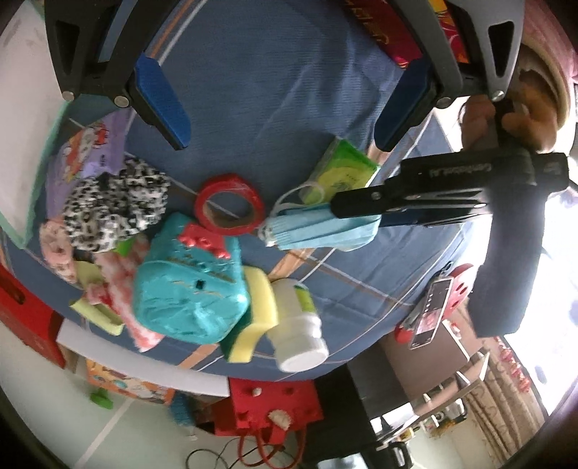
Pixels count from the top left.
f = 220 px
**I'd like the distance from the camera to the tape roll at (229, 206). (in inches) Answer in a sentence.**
The distance from the camera to the tape roll at (229, 206) is 7.5 inches.

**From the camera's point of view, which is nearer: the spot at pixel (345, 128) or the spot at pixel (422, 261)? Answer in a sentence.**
Between the spot at pixel (345, 128) and the spot at pixel (422, 261), the lens is nearest to the spot at pixel (345, 128).

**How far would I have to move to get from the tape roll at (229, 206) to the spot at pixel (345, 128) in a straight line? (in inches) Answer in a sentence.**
The tape roll at (229, 206) and the spot at pixel (345, 128) are 4.8 inches apart.

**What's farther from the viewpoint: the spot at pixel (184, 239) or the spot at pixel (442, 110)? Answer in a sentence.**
Between the spot at pixel (442, 110) and the spot at pixel (184, 239), the one that lies farther from the camera is the spot at pixel (442, 110).

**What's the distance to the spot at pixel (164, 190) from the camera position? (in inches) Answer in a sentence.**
The picture puts the spot at pixel (164, 190) at a depth of 6.0 inches.

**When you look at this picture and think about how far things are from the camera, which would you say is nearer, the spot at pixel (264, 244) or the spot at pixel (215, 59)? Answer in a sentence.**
For the spot at pixel (264, 244) versus the spot at pixel (215, 59), closer to the camera is the spot at pixel (215, 59).

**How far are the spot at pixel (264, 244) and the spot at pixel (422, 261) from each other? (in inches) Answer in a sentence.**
The actual distance between the spot at pixel (264, 244) and the spot at pixel (422, 261) is close to 10.0 inches.

